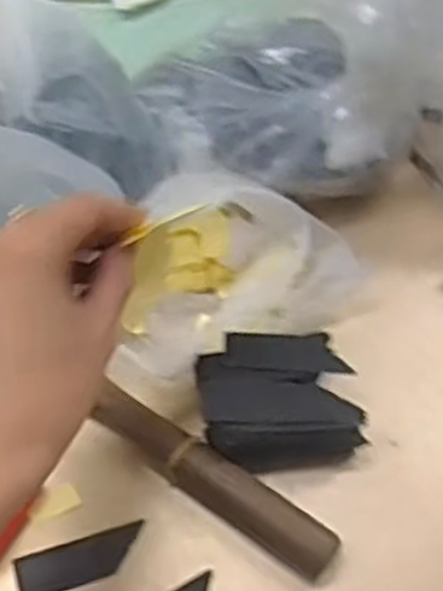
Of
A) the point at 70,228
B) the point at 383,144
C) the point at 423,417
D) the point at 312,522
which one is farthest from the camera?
the point at 383,144

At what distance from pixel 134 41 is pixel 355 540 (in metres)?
0.349

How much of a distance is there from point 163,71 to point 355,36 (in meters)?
0.124

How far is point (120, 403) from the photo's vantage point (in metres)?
0.447

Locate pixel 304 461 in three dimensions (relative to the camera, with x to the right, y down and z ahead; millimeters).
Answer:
(43, 87, 454)

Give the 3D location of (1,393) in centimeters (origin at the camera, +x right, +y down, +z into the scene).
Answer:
(-7.9, 3.5, 30.7)

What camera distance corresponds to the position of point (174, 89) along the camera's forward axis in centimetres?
53.5

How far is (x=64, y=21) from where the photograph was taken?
0.543 m

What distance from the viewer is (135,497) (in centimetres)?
43.4

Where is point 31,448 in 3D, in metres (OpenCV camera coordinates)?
(-0.068, 0.055, 0.307)

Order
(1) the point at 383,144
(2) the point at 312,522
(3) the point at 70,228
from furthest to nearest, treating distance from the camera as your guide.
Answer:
(1) the point at 383,144
(2) the point at 312,522
(3) the point at 70,228

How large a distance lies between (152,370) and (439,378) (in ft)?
0.519

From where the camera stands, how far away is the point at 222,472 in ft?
1.414

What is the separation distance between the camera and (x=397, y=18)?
0.462 meters

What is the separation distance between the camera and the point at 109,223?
35.9cm

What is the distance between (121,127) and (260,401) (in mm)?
185

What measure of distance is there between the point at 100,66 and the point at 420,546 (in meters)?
0.320

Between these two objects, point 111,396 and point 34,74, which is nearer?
point 111,396

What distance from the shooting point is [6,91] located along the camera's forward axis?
50.8cm

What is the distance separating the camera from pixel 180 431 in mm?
446

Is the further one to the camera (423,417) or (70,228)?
(423,417)

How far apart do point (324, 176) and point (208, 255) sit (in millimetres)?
82
